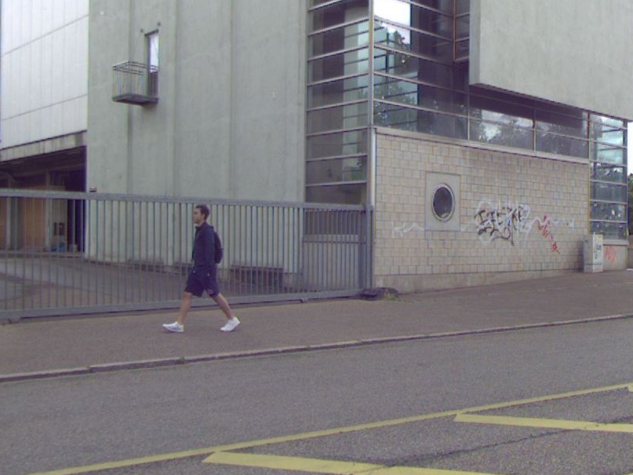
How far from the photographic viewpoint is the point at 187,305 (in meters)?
11.7

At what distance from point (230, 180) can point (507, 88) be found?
7.82 metres

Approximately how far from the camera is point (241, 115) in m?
21.1

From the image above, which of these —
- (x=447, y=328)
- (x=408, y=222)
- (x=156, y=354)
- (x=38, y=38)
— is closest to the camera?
(x=156, y=354)

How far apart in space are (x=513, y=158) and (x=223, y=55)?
27.9ft

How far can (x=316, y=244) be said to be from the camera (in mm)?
18722

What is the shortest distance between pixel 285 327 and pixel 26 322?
377 cm

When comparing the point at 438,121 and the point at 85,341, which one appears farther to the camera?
the point at 438,121

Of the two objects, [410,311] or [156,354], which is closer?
[156,354]

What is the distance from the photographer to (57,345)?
9.90 meters

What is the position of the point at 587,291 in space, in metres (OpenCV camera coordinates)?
(5.95, 1.14, 16.53)

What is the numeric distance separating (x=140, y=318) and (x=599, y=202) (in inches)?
667

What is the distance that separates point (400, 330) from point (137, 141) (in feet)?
53.5

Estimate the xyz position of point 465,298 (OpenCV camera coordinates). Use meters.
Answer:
(3.03, 1.19, 15.44)

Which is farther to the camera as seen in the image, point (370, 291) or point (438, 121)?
point (438, 121)

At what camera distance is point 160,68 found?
2440 cm

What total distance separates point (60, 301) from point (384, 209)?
7.32m

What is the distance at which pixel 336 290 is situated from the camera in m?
17.3

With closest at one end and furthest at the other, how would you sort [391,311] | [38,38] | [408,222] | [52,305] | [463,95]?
[52,305] → [391,311] → [408,222] → [463,95] → [38,38]

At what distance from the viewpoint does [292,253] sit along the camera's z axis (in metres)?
19.1

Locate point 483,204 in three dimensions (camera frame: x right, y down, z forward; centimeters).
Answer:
(448, -85, 2032)

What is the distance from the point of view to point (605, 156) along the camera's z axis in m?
24.5

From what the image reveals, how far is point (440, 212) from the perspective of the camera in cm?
1918
